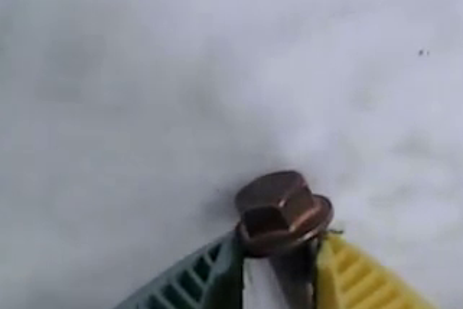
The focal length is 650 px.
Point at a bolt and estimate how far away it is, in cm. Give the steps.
Location: (283, 211)
Edge pixels: (237, 229), (318, 195)
Size in pixels = √((318 - 237)² + (229 - 195)²) = 88 px
Actual size ≈ 1.6 cm
Distance = focal length × actual size / size in pixels = 650 × 1.6 / 88 = 11.8 cm
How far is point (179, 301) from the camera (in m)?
0.103
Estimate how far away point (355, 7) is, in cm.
11.4
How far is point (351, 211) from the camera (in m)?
0.126
